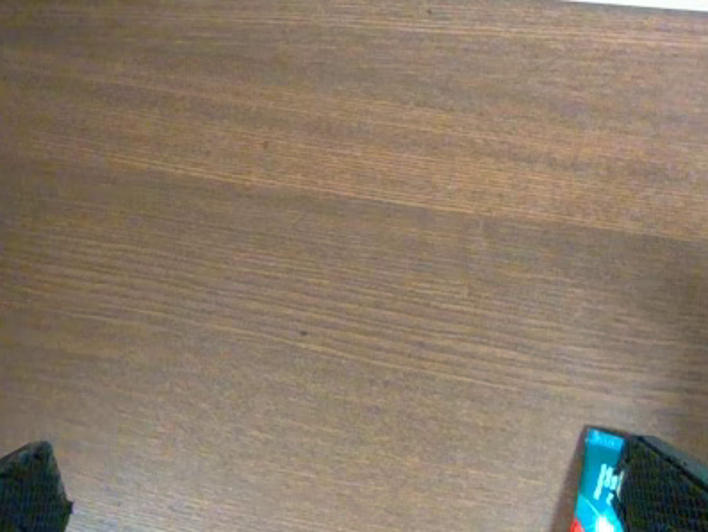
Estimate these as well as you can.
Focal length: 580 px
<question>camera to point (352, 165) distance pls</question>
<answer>about 38 cm</answer>
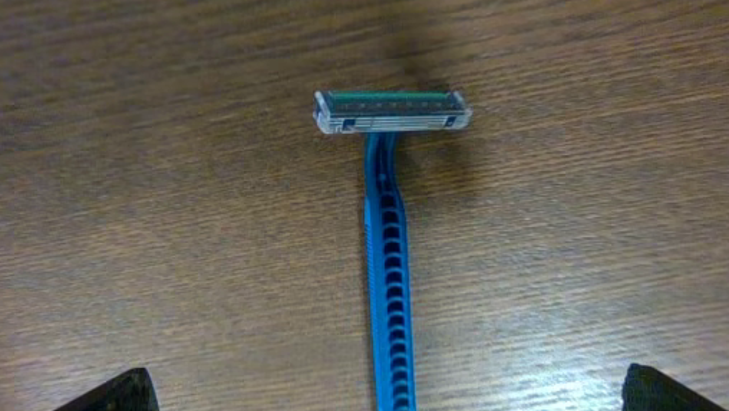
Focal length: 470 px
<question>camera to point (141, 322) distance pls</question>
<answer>about 15 cm</answer>
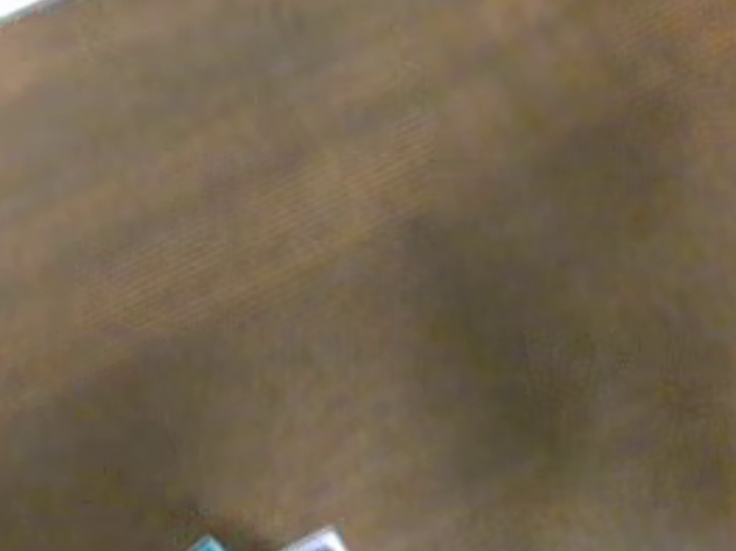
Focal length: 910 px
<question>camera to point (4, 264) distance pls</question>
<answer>about 30 cm</answer>
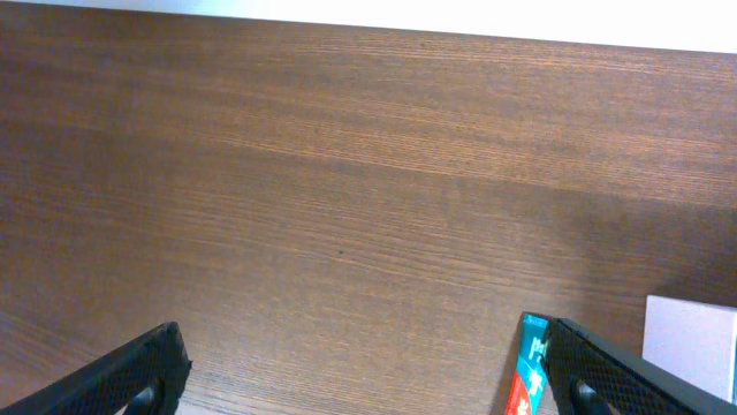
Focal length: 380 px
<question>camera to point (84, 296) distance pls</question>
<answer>about 40 cm</answer>
